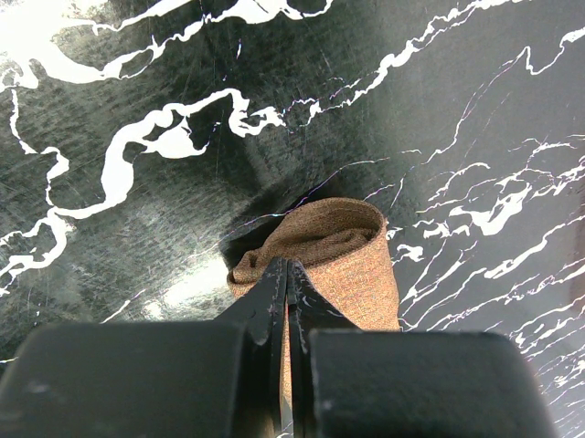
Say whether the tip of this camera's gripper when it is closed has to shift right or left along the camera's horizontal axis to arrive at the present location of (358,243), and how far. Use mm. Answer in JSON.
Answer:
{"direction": "right", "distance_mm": 31}

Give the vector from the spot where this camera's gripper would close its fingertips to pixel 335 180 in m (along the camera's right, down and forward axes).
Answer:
(0.022, -0.040, 0.026)

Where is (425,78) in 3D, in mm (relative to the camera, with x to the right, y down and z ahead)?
(61, -67, 163)

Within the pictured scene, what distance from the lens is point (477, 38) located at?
16.1cm

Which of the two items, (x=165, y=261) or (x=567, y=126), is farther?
(x=567, y=126)

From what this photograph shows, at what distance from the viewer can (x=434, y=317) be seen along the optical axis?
258 millimetres

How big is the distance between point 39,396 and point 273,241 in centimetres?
14.2

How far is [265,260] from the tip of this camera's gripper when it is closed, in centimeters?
2.4

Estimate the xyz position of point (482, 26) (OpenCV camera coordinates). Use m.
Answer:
(0.085, -0.088, 0.159)

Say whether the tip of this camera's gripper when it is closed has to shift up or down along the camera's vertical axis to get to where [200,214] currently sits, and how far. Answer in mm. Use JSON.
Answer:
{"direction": "up", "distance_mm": 23}

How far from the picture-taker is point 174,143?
0.14 m

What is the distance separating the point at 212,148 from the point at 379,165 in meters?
0.08

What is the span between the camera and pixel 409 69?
0.16 metres

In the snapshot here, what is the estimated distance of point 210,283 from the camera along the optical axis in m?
0.18

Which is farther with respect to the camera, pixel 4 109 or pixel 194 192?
pixel 194 192

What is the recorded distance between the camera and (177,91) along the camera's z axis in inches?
5.28

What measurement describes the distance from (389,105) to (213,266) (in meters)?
0.12

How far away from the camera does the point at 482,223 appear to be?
224mm

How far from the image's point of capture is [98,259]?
0.518 ft

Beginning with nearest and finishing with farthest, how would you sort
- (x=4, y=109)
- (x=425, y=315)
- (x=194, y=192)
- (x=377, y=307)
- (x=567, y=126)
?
(x=4, y=109) → (x=194, y=192) → (x=377, y=307) → (x=567, y=126) → (x=425, y=315)

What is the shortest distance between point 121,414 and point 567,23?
0.23m

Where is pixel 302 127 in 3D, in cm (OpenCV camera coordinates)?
(0.4, -4.2, 15.6)

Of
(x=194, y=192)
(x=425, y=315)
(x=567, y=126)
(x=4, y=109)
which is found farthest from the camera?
(x=425, y=315)

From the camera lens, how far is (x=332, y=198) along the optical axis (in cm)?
16.9

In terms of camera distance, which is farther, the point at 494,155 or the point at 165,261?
the point at 494,155
